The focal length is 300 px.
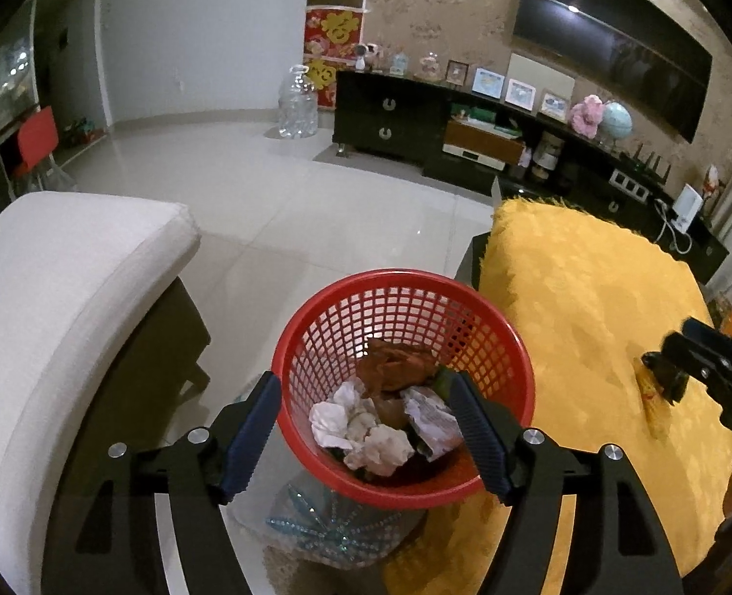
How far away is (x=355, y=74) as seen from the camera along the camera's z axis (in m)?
1.011

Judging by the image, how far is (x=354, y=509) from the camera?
0.288 meters

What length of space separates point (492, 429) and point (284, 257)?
0.859 metres

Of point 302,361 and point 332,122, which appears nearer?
point 302,361

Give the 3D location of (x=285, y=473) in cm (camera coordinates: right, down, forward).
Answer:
(-9.7, 21.2, 31.0)

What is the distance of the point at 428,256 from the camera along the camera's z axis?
0.932 m

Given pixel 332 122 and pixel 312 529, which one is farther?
pixel 332 122

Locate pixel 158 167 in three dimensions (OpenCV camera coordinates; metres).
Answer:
(-1.172, -0.740, 1.292)

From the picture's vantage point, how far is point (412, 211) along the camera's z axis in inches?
42.91

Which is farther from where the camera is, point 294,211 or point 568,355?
point 294,211

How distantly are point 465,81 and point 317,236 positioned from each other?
923 mm

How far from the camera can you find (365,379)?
27.0 cm

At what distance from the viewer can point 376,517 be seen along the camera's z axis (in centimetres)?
28.1

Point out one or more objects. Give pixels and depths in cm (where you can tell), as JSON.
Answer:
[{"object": "red mesh basket", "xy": [461, 313]}, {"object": "small yellow printed wrapper", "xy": [654, 411]}, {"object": "brown wrapper", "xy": [392, 367], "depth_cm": 27.3}, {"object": "black TV cabinet", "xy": [392, 119], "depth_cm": 113.8}, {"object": "white cushioned seat", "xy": [71, 280]}]

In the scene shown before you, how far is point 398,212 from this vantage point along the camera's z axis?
1082 mm

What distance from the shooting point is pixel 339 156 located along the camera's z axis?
4.454ft

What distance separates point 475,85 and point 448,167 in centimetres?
41.3

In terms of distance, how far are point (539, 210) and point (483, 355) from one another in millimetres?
320
